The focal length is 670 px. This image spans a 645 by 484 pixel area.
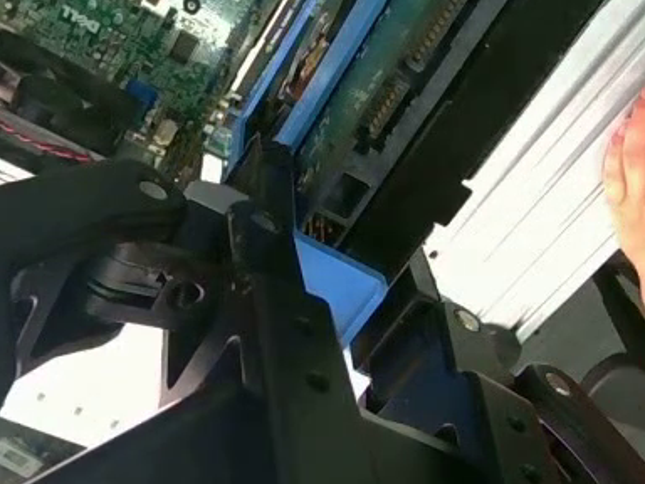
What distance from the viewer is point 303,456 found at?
0.073 m

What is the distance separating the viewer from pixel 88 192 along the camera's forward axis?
103 millimetres

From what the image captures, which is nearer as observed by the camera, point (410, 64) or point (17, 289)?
point (17, 289)

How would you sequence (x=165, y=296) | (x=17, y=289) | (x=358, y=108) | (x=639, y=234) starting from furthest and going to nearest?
(x=639, y=234) → (x=358, y=108) → (x=165, y=296) → (x=17, y=289)

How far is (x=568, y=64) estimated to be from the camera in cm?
50.5

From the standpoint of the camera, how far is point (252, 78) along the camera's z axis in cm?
40.7

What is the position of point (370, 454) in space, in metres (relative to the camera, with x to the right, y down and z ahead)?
(0.006, 0.025, 0.078)

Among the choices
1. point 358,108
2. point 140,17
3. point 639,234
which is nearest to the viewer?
point 358,108

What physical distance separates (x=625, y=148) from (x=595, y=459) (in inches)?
18.43

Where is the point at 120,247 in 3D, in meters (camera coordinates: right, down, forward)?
(-0.033, 0.001, 0.105)

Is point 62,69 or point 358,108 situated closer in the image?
point 358,108

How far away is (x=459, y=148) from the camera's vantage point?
0.129 meters

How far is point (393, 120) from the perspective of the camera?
0.415 ft

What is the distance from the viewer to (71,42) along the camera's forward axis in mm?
452

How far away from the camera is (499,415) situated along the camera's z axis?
0.322 feet

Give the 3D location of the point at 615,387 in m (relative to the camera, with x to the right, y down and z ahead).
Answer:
(0.340, 0.169, 0.788)

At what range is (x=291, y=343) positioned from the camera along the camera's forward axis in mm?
89

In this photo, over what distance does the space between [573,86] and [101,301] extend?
1.588ft

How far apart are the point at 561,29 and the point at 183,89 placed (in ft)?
1.289

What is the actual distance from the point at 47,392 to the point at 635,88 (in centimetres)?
59.7

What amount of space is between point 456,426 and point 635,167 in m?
0.482

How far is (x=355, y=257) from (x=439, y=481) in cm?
5.7

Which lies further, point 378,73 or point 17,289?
point 378,73
